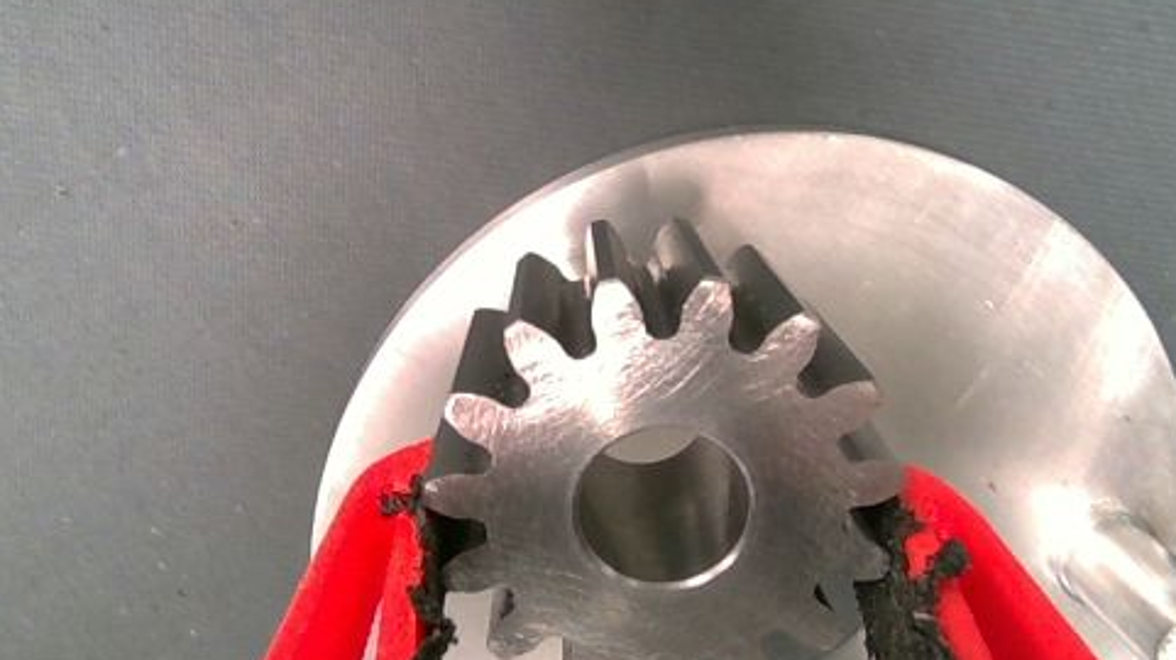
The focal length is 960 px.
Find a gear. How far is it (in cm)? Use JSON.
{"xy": [698, 548], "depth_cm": 8.6}
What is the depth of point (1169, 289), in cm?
14.3
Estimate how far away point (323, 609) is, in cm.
7.2
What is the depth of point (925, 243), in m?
0.13
